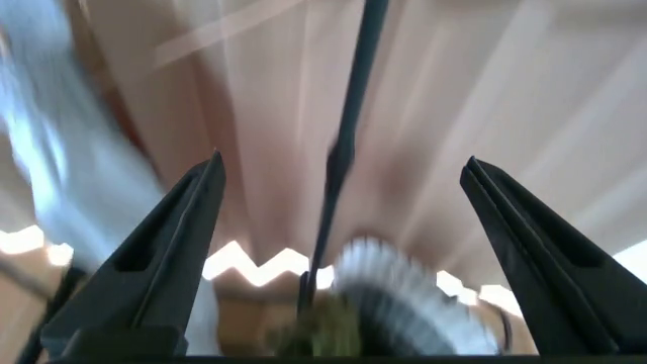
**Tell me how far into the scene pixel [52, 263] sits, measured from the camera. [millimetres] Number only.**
1048

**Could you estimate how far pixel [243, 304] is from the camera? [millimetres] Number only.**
1050

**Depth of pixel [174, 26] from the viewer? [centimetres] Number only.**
49.6

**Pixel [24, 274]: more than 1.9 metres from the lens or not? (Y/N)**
N

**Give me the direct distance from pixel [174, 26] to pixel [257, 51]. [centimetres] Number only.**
12.7

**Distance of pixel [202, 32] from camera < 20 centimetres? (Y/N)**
N

